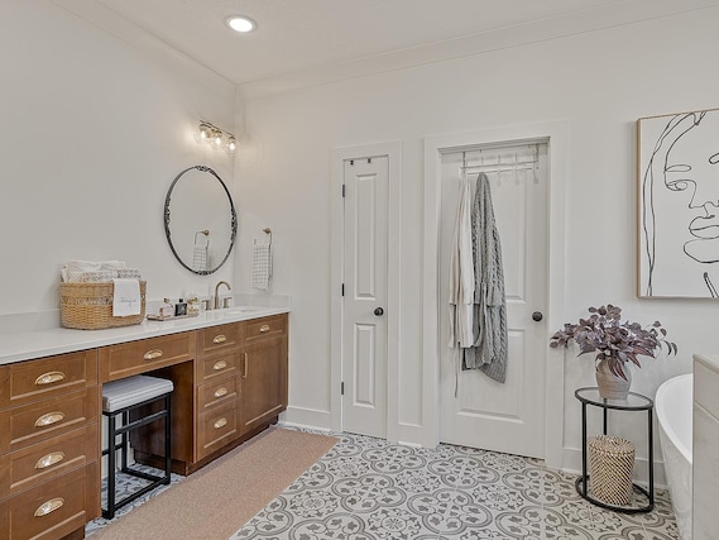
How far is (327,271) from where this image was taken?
348 centimetres

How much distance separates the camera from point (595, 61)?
274cm

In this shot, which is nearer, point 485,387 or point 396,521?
point 396,521

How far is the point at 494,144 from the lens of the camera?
3007 mm

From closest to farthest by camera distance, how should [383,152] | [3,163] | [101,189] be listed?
[3,163]
[101,189]
[383,152]

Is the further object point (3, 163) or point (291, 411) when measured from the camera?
point (291, 411)

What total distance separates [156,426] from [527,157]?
2.92m

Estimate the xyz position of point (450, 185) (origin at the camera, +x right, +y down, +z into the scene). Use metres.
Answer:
(0.65, -0.60, 3.19)

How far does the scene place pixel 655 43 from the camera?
8.57ft

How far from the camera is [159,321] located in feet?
9.04

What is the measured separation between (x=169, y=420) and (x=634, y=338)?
2634 millimetres

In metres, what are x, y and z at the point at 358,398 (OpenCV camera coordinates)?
(-0.01, 0.98, 3.39)

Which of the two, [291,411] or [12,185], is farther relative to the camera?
[291,411]

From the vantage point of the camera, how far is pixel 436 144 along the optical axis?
10.2 feet

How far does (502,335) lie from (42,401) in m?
2.55

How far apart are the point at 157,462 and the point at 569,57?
3.59m

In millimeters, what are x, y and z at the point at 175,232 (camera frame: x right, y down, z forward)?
(-1331, -273, 3211)

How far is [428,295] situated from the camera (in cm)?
315

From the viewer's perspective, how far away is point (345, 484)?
259cm

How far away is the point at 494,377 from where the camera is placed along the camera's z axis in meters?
3.04

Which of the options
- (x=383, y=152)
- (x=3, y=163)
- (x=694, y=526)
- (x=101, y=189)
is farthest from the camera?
(x=383, y=152)

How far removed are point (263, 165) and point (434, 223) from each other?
1540 millimetres

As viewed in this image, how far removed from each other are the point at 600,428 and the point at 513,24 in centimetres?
255
